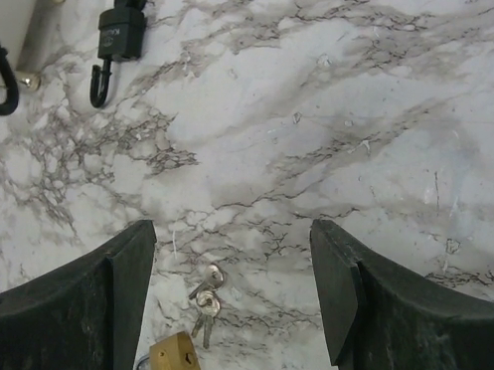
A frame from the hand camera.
In standard image coordinates, where y grows downward, which of the brass padlock or the key at column 214, row 276 has the larger y value? the brass padlock
Would telling the robot to swing its gripper leftward in the camera frame send it toward it or away from it, with respect to the brass padlock? toward it
Gripper's trailing side when heading for the brass padlock, camera view: right or left? right
